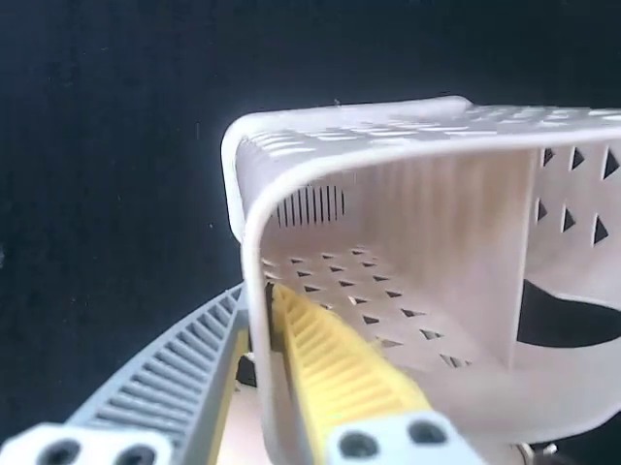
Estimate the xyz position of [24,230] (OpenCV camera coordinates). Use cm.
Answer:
(-16.6, 0.2, 26.8)

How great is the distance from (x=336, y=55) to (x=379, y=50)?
0.03 meters

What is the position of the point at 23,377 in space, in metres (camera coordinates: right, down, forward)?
(-0.171, 0.094, 0.274)

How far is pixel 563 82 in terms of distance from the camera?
11.05 inches

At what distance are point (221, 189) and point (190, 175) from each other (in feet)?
0.07

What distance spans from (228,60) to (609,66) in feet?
0.79

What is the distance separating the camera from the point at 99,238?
10.56 inches

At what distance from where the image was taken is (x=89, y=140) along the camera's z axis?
264 mm

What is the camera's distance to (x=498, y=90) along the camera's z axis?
0.28m

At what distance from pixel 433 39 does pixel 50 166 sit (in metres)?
0.24

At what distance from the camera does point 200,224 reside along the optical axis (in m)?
0.27

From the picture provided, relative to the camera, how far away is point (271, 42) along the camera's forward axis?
0.874 ft

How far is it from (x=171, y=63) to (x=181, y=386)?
0.730 feet

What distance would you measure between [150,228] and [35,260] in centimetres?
7.3

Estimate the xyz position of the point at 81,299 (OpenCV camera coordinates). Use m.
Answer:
(-0.133, 0.045, 0.271)

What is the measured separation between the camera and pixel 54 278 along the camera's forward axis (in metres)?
0.27

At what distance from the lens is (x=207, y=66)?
0.869 feet

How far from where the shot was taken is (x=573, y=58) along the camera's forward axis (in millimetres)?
279
